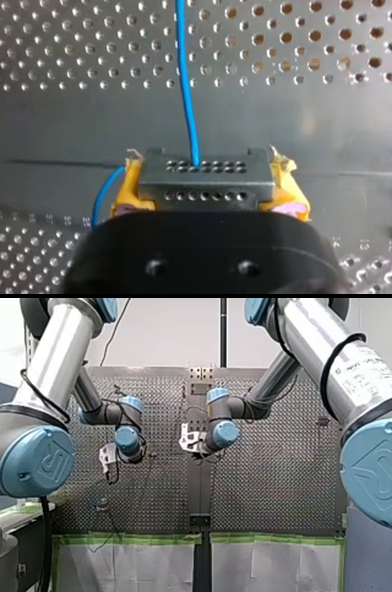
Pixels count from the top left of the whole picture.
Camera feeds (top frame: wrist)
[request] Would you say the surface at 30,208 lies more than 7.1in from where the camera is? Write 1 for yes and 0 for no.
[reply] 1
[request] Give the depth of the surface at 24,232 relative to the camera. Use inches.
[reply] 15in
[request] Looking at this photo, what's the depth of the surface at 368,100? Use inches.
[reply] 10in
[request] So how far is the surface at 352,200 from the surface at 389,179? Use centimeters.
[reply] 3cm
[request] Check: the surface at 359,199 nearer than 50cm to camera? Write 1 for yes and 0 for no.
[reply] 1
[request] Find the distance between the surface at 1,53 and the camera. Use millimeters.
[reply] 338mm
